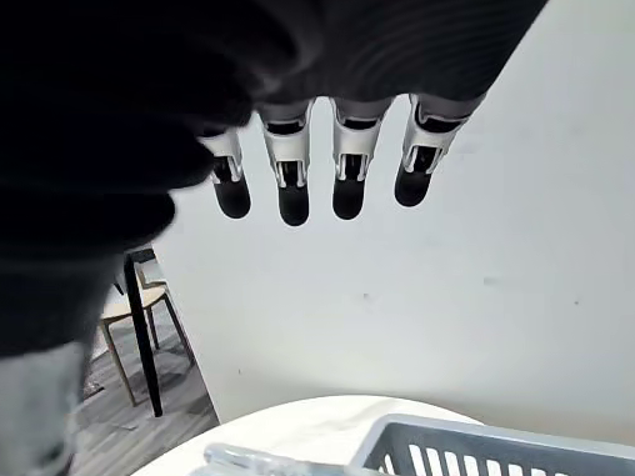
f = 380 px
[request] Of the spot at (10, 385) and the spot at (516, 96), which sits deeper in the scene? Reply in plain English.
[reply] The spot at (516, 96) is further.
[request] Judging from the image, how far is the spot at (574, 46) from the spot at (583, 85), in cm? No need to be exact. Reply in plain English.
[reply] 4cm or so.
[request] In this image, which is closer: the spot at (585, 276) or the spot at (456, 442)? Reply in plain English.
[reply] The spot at (456, 442) sits closer.
[request] What's the 3D distance the spot at (10, 385) to the spot at (456, 442), in cm? No need to be exact. Reply in plain English.
[reply] About 34cm.
[request] Quick sanity check: the spot at (574, 46) more than 20cm out from the camera? (Y/N)
[reply] Y
[request] Does the spot at (583, 85) lie beyond 20cm of the camera? (Y/N)
[reply] Y
[request] The spot at (240, 195) is how far from the camera, in cm? No need to be exact. Reply in plain English.
[reply] 18cm, roughly.
[request] What's the straight distance from the spot at (516, 96) over to the spot at (240, 195), in cm? No need to be exact. Reply in plain English.
[reply] That's roughly 41cm.
